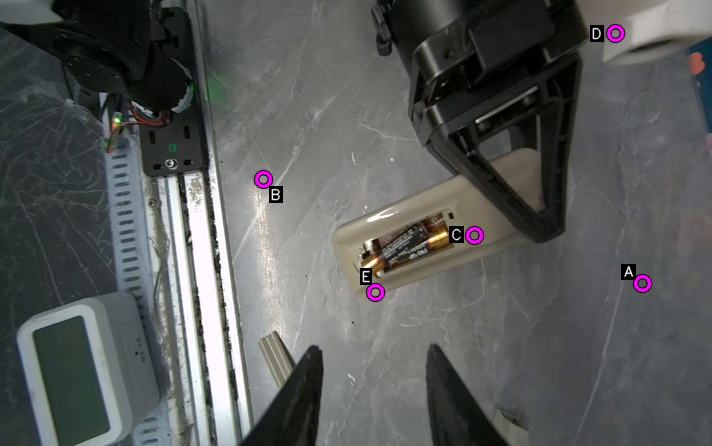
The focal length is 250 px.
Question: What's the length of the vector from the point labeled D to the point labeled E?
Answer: About 18.8 centimeters

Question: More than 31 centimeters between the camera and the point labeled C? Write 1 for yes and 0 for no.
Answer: 0

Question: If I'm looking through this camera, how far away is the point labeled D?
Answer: About 13.0 centimeters

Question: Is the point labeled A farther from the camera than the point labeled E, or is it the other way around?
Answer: The point labeled A

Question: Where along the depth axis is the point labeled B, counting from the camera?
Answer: About 32.3 centimeters

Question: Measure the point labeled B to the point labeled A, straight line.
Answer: About 54.3 centimeters

